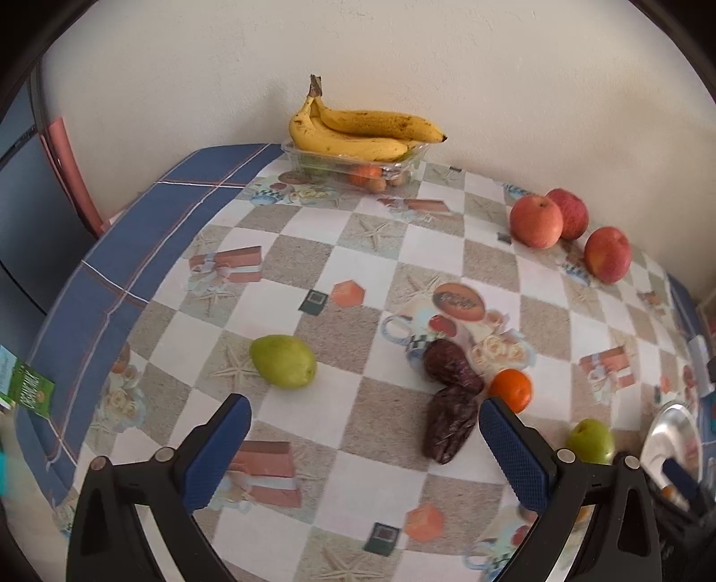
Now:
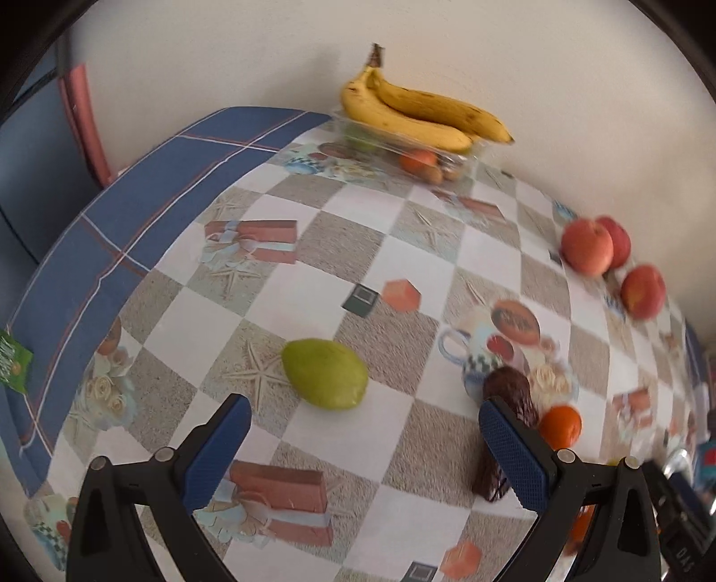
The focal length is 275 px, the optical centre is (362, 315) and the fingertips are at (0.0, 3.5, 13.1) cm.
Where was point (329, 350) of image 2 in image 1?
[282, 341]
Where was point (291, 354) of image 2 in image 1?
[255, 348]
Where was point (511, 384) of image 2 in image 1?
[442, 354]
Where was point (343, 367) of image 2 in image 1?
[291, 352]
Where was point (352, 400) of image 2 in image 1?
[303, 378]
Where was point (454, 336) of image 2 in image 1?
[396, 321]
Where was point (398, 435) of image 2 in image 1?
[349, 408]
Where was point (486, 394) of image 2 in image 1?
[425, 366]
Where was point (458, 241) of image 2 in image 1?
[399, 240]
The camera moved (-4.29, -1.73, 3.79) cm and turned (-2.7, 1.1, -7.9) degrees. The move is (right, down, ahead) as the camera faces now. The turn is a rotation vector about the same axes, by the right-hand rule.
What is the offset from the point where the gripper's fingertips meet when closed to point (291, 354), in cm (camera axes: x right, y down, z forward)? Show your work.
In image 1: (255, 348)
Lens distortion: too large to triangulate
Depth by eye ≈ 14.4 cm
Right of the camera = (x - centre x) * depth / focal length = (291 - 362) * 14.4 / 275 = -3.7 cm
Down from the camera = (y - centre y) * depth / focal length = (354 - 315) * 14.4 / 275 = 2.0 cm
Offset = (right, down, depth) - fingertips = (-3.7, 2.0, 14.4) - (0.0, 3.5, 13.1) = (-3.7, -1.5, 1.3) cm
If I closed now, would that point be between the fingertips? no
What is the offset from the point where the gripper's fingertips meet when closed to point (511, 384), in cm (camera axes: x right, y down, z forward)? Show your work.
In image 1: (442, 354)
Lens distortion: too large to triangulate
Depth by eye ≈ 14.6 cm
Right of the camera ≈ 9.1 cm
Down from the camera ≈ 4.2 cm
Offset = (right, down, depth) - fingertips = (9.1, 4.2, 14.6) - (0.0, 3.5, 13.1) = (9.1, 0.7, 1.5) cm
If I closed now, would that point be between the fingertips? no
